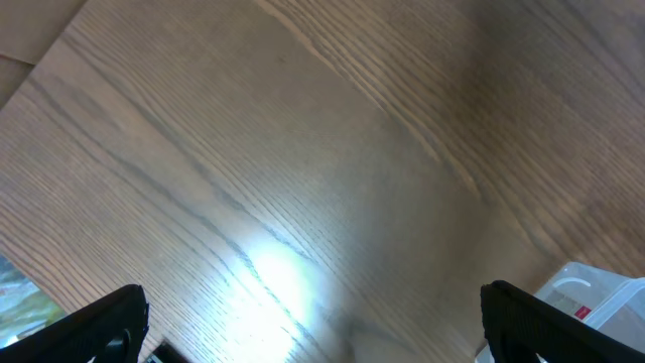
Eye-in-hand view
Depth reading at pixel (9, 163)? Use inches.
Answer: 16.4 inches.
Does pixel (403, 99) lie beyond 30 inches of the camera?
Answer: No.
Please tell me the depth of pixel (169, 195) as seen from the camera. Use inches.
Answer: 15.8 inches.
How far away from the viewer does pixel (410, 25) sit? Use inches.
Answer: 14.7 inches.
